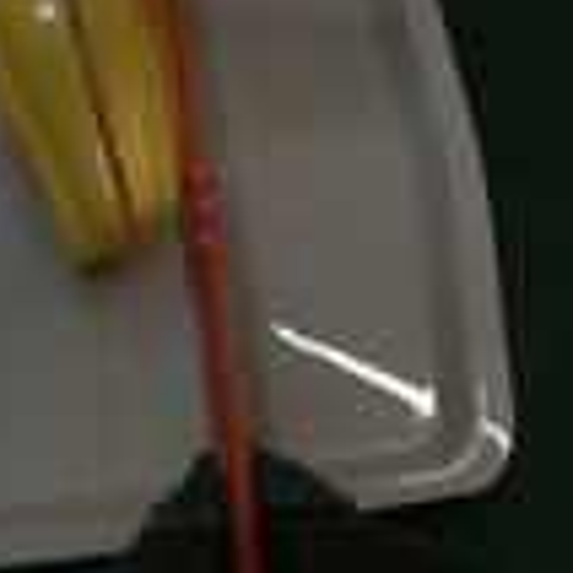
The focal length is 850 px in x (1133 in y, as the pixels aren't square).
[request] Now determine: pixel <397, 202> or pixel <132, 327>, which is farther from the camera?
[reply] Pixel <397, 202>.
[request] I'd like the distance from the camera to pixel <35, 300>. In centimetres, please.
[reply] 20.8 cm, roughly.
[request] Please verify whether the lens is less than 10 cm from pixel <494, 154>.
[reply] no
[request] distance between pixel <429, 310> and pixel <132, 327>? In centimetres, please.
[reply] Estimated: 8.3 cm.
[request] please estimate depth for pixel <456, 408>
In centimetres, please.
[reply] About 23.0 cm.
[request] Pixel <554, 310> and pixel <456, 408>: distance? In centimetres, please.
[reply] Straight line: 4.4 cm.
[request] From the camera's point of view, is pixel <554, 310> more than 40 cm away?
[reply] no
